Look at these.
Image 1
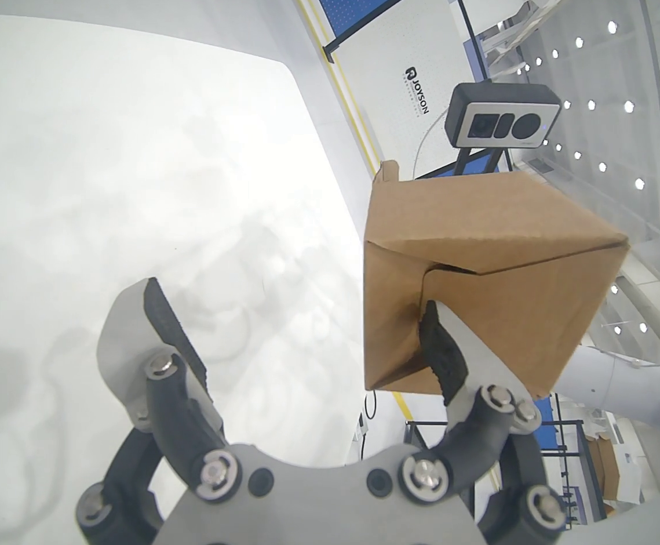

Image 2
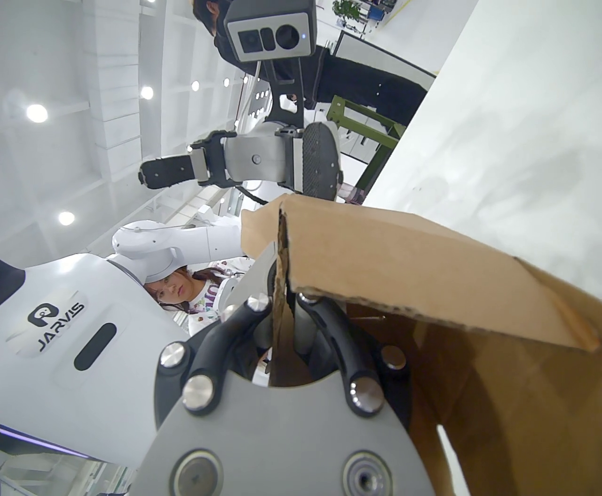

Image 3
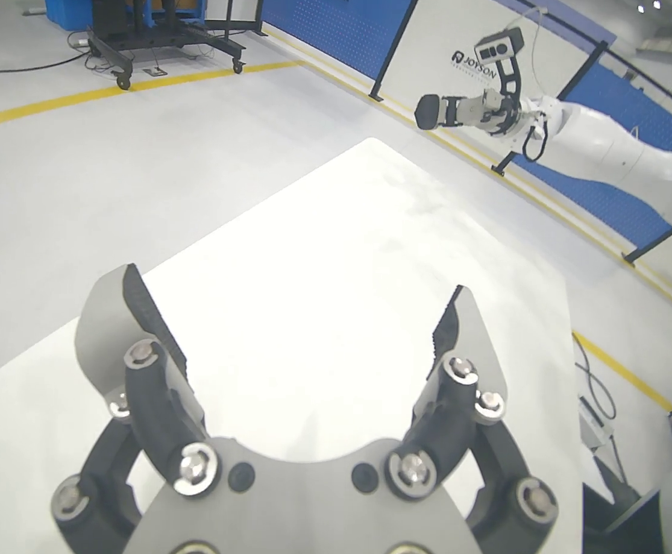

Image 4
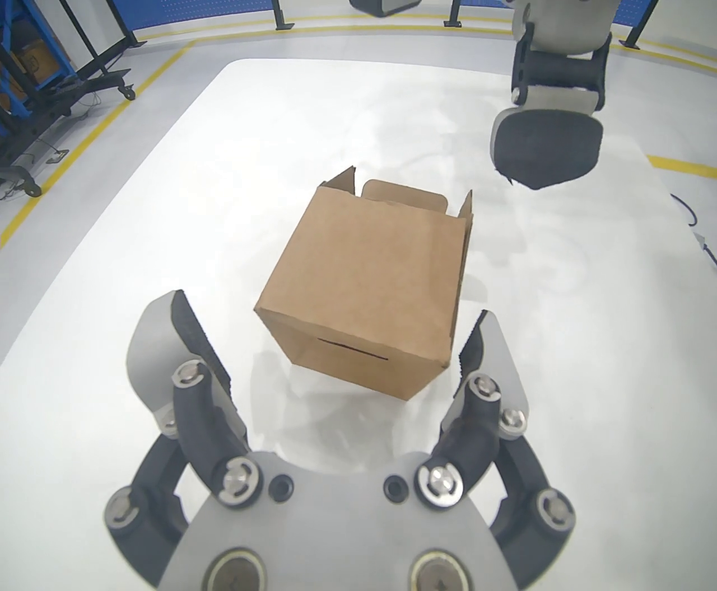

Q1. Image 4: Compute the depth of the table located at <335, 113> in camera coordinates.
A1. About 33.0 cm.

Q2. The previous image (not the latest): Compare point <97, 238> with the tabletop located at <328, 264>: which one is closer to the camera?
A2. The tabletop located at <328, 264>.

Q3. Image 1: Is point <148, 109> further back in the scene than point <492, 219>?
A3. Yes.

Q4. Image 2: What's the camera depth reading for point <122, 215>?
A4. About 419.6 cm.

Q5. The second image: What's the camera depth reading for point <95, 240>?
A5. About 380.5 cm.

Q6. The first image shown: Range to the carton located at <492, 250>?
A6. About 9.5 cm.

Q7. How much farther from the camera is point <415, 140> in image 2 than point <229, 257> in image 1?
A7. 13.6 cm.

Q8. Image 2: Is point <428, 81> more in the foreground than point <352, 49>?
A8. Yes.

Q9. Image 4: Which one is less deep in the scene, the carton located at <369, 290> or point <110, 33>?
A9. The carton located at <369, 290>.

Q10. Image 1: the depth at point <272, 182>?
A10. About 40.8 cm.

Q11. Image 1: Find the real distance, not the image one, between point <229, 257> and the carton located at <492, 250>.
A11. About 27.0 cm.

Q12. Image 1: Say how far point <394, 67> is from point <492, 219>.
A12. About 295.3 cm.

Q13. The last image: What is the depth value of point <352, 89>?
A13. About 35.8 cm.

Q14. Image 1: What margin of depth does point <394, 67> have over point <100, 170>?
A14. About 221.3 cm.

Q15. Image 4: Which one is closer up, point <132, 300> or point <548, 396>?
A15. Point <548, 396>.

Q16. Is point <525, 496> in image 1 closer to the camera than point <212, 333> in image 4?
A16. Yes.

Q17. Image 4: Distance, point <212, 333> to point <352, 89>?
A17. About 37.2 cm.

